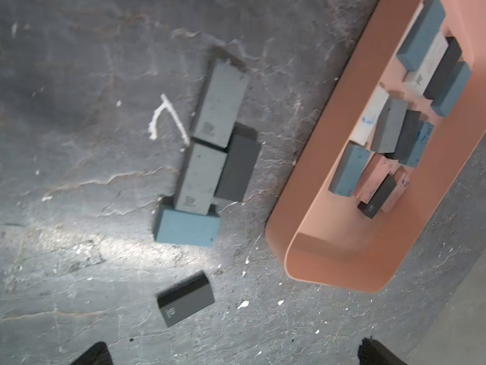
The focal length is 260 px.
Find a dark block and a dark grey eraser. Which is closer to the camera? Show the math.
Dark block: pixel (370, 208), depth: about 27.2 cm
Dark grey eraser: pixel (187, 297), depth: about 20.9 cm
Comparison: 20.9 < 27.2
Closer: dark grey eraser
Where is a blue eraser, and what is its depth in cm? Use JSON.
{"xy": [458, 78], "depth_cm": 25.3}
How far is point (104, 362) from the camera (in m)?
0.092
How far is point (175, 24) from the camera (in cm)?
13.9
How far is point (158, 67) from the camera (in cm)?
14.3
